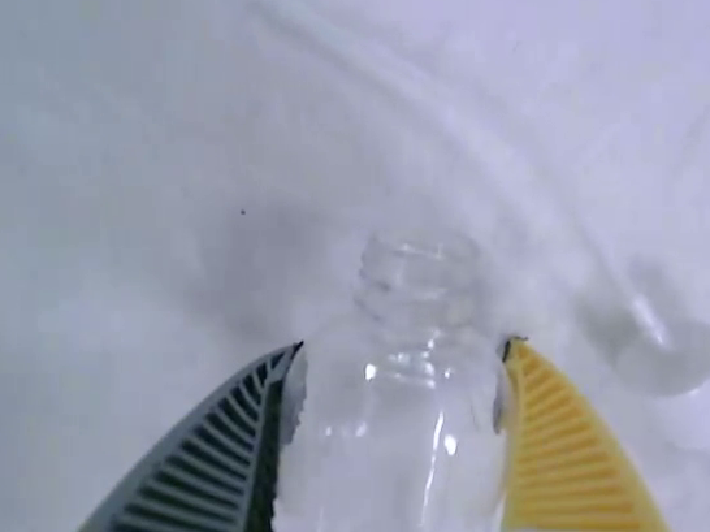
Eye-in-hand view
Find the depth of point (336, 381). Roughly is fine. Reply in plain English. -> I'd say 13 cm.
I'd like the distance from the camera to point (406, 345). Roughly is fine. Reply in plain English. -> About 13 cm from the camera.
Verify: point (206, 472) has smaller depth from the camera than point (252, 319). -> Yes
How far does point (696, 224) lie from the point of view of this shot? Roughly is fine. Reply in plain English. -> Point (696, 224) sits about 13 cm away.
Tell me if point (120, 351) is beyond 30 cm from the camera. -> No
